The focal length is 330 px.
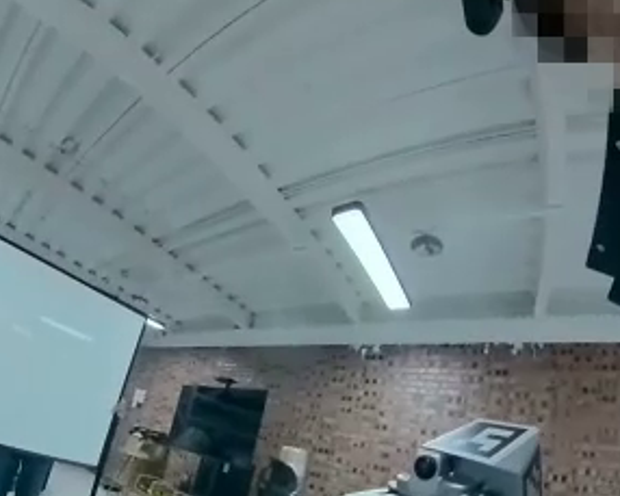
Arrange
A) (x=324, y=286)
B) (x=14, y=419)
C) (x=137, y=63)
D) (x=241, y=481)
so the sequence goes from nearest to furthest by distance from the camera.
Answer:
(x=14, y=419)
(x=137, y=63)
(x=241, y=481)
(x=324, y=286)

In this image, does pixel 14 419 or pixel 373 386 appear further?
pixel 373 386

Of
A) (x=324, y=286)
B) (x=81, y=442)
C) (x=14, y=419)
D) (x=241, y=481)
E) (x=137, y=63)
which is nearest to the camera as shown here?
(x=14, y=419)

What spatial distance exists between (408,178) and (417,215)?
0.483 m

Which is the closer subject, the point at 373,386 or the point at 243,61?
the point at 243,61

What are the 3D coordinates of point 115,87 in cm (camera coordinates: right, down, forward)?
(-144.0, -141.4, 238.3)

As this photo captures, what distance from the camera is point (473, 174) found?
2910mm

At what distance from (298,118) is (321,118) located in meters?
0.179

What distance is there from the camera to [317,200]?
11.106 feet

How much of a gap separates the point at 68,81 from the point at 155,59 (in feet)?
2.730

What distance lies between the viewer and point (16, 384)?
1241mm

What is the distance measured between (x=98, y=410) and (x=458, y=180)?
11.086ft

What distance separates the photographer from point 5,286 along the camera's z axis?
1354 millimetres

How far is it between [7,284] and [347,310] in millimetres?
3916

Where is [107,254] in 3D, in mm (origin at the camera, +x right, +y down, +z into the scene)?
(-3157, -49, 4622)

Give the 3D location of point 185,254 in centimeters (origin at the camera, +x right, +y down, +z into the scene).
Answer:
(-168.9, 3.6, 437.8)

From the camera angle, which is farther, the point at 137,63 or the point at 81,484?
the point at 81,484

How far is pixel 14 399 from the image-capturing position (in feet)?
3.935

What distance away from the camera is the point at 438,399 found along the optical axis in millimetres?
3674

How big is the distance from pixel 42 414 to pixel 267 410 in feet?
8.445

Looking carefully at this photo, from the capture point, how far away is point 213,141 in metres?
2.646

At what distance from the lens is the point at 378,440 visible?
141.12 inches

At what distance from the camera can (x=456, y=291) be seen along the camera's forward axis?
14.289ft
